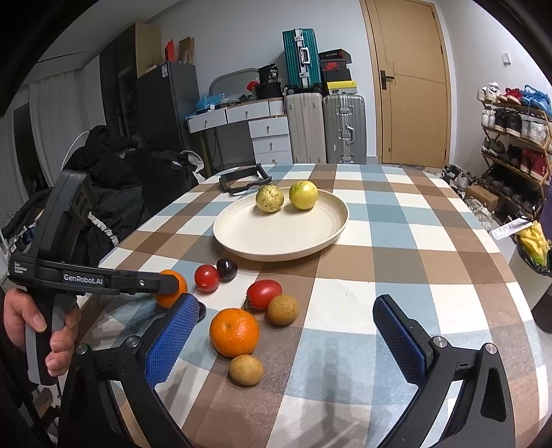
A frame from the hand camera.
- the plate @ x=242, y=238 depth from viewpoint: 305 mm
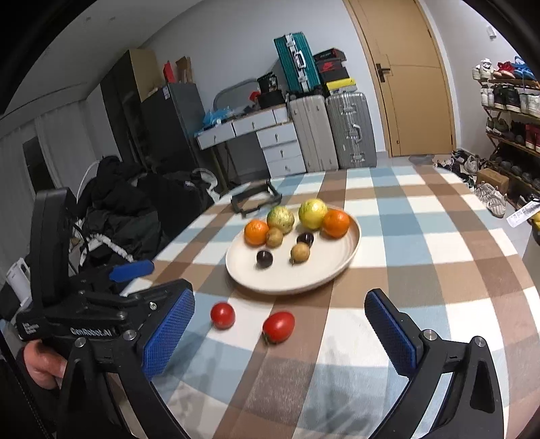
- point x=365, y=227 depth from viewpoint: 312 mm
